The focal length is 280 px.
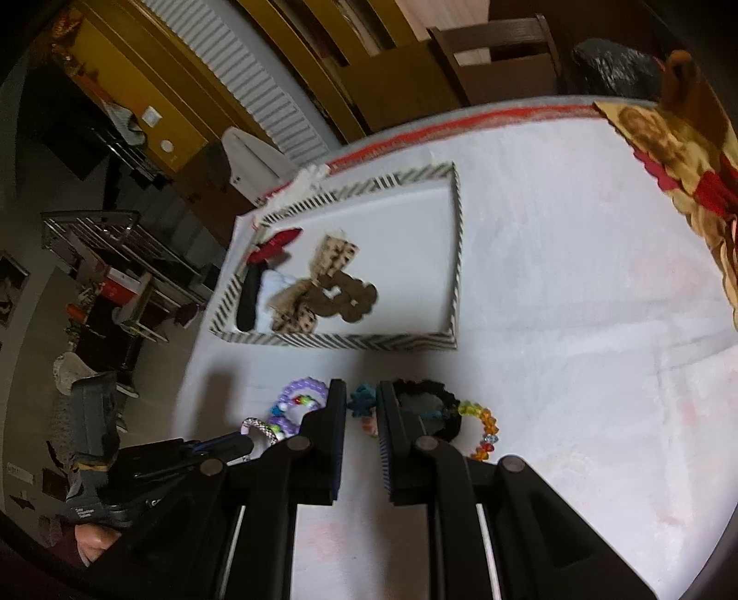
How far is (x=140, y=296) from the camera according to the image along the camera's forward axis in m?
1.995

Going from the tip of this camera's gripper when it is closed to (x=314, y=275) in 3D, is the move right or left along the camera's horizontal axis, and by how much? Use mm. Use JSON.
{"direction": "left", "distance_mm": 48}

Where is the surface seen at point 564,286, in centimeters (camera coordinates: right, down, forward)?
(18.1, -2.5, 19.7)

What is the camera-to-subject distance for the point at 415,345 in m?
0.226

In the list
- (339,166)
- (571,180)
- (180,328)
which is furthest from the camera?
(180,328)

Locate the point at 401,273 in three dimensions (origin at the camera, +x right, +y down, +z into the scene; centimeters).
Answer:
(4.7, -4.4, 29.1)

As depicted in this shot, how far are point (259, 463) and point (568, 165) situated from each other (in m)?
0.419

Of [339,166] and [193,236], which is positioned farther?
[193,236]

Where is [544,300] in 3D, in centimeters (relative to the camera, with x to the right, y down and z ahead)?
(16.1, -1.3, 20.3)

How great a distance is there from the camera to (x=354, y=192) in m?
0.370

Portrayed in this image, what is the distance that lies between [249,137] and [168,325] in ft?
7.821

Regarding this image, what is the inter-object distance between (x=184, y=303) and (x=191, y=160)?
5.898 feet

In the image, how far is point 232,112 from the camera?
2.697ft

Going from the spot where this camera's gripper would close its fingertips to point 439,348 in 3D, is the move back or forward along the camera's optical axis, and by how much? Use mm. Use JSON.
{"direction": "forward", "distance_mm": 96}

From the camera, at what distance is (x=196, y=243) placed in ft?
7.335

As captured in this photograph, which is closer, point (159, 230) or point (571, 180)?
point (571, 180)

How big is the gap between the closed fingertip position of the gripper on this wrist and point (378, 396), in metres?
0.015

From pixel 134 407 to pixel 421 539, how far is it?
3.195m

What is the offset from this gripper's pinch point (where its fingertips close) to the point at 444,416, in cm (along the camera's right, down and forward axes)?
(6.5, 3.8, 6.4)

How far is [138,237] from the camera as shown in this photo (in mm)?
1699

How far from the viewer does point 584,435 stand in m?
0.139

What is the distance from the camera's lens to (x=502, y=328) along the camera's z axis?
213 millimetres

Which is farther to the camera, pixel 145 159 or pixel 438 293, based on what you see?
pixel 145 159

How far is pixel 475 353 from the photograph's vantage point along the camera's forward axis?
214 mm

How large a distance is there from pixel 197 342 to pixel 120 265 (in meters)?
2.620

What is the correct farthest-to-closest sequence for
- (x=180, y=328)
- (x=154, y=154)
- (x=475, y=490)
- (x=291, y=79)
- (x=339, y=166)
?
1. (x=180, y=328)
2. (x=154, y=154)
3. (x=291, y=79)
4. (x=339, y=166)
5. (x=475, y=490)

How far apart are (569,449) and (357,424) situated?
17.6 centimetres
